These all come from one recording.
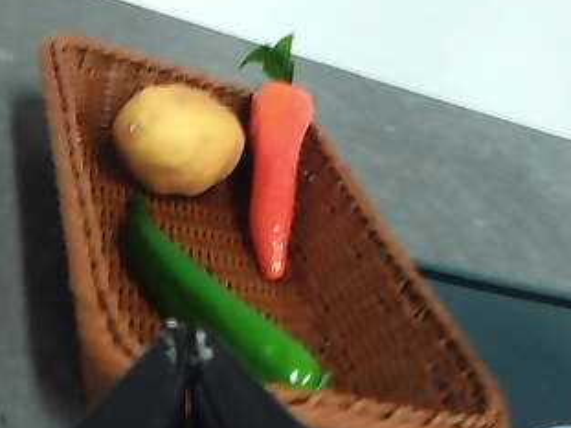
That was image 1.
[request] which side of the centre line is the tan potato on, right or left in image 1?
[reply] left
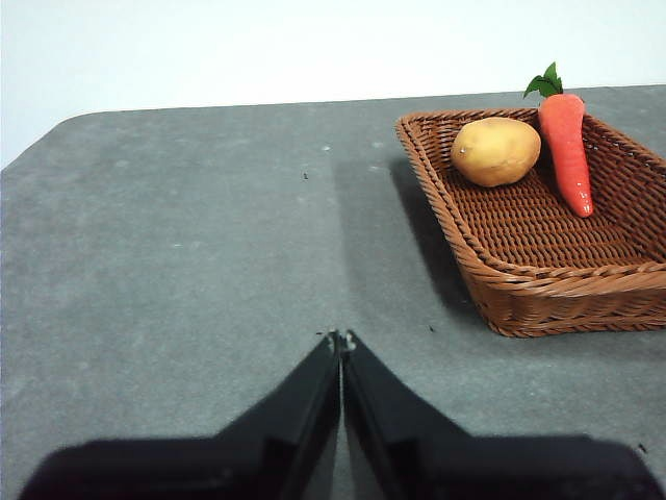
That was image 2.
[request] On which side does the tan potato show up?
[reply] right
